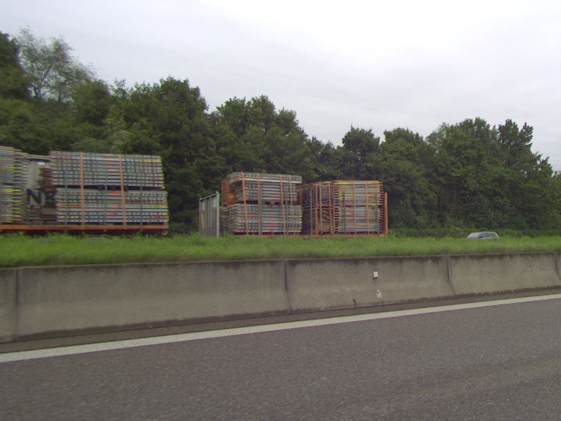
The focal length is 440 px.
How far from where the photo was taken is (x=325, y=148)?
42.7 metres

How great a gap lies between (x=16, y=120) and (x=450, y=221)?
41593 millimetres

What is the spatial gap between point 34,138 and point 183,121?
1067 centimetres

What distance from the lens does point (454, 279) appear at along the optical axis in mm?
8414

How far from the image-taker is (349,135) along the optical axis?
4968 cm

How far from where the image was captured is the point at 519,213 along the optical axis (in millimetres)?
52259

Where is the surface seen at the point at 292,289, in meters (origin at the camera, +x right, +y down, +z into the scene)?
(0.20, 1.21, 6.99)

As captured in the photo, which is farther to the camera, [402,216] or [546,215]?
[546,215]

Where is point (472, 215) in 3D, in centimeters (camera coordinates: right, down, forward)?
(2312, 51, 5082)

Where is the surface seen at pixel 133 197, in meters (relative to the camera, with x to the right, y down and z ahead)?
(-4.53, -0.39, 14.34)

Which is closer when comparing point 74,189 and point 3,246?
point 3,246

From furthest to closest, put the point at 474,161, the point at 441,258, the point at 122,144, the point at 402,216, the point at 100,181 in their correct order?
the point at 474,161
the point at 122,144
the point at 402,216
the point at 100,181
the point at 441,258

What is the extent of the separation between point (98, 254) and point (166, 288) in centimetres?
98

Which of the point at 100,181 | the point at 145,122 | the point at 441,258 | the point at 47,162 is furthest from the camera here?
the point at 145,122

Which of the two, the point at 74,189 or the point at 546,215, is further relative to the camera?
the point at 546,215

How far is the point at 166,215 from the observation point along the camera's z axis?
14.7m

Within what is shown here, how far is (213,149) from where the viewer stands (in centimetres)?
3999

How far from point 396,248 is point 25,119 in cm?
3353

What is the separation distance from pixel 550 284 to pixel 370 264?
16.2 ft

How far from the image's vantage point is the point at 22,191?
12963mm

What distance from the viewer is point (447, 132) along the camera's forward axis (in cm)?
5364

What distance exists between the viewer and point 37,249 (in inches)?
259

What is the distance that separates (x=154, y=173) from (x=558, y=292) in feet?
38.7
